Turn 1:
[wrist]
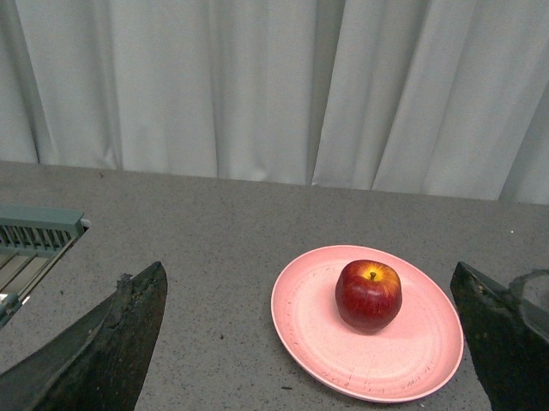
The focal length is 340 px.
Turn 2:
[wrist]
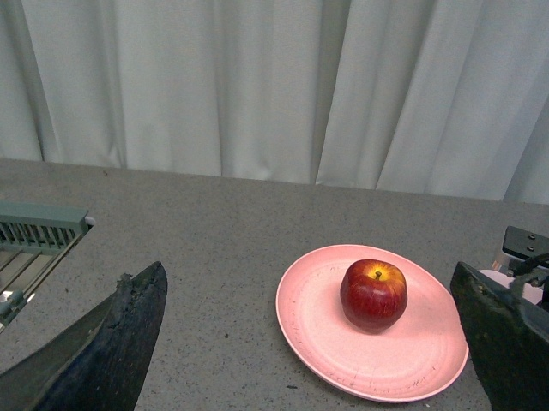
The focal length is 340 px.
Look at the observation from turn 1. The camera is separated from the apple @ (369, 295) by 15 inches.
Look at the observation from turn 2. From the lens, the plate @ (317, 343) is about 16 inches away.
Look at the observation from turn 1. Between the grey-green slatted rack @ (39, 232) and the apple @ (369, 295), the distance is 22 inches.
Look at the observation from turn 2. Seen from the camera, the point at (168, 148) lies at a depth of 28 inches.
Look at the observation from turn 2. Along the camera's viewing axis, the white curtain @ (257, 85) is 25 inches out.
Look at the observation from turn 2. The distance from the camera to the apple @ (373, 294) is 15 inches.
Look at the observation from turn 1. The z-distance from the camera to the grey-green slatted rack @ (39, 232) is 23 inches.
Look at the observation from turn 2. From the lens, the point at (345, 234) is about 23 inches away.
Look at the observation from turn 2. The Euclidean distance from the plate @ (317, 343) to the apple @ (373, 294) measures 3 inches.
